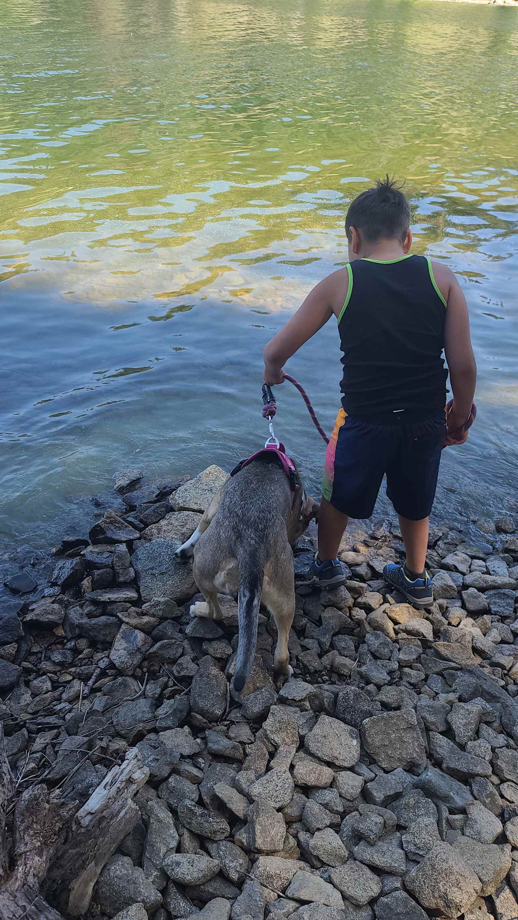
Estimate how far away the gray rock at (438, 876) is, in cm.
266.8
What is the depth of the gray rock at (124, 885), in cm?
262.5
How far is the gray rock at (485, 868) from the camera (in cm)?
279.7
